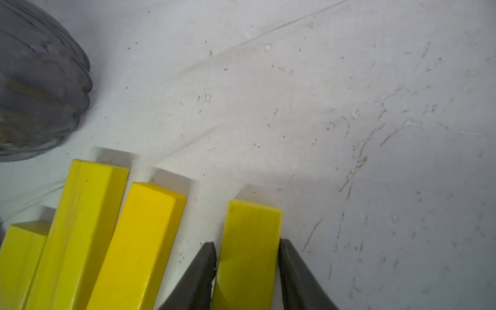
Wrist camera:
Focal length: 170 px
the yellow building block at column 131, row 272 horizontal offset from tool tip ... left: 62 millimeters
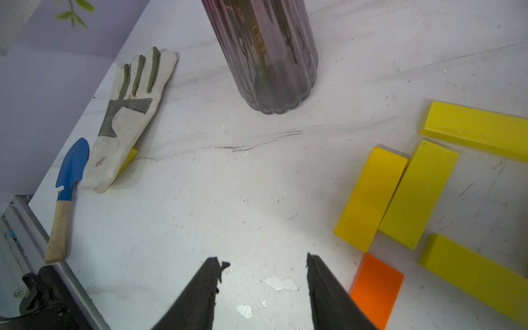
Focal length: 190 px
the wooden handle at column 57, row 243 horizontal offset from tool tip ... left: 326 millimeters
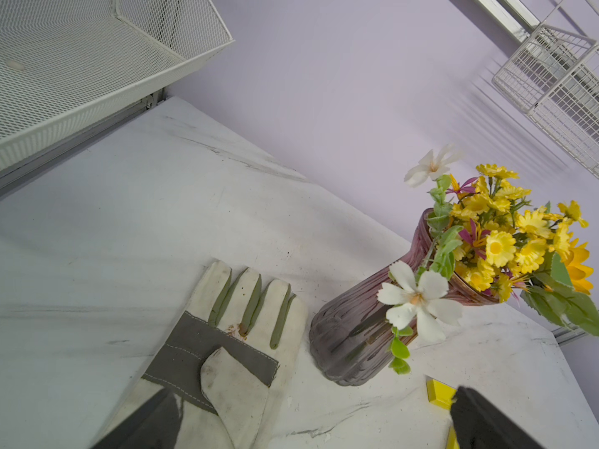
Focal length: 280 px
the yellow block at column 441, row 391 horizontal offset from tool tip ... right: 185 millimeters
